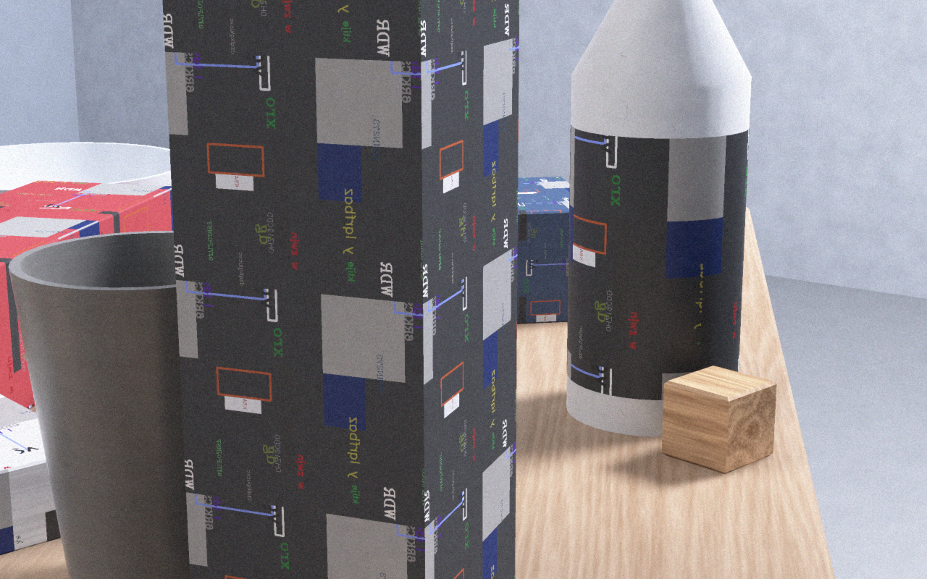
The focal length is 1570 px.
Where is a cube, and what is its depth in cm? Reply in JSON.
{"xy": [718, 419], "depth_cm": 56.9}
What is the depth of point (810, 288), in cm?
360.7
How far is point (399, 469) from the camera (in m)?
0.385
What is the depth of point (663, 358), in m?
0.605
